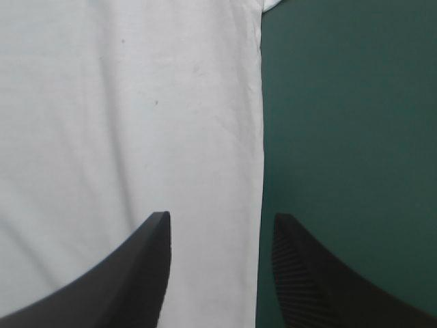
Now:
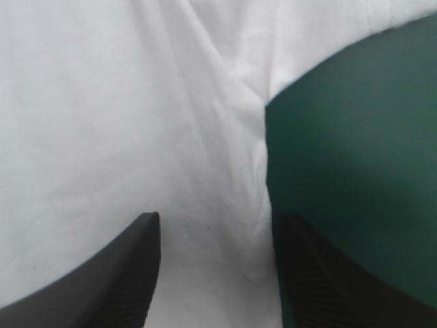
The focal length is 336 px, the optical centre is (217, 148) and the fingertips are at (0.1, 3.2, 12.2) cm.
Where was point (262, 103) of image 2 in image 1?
[260, 9]
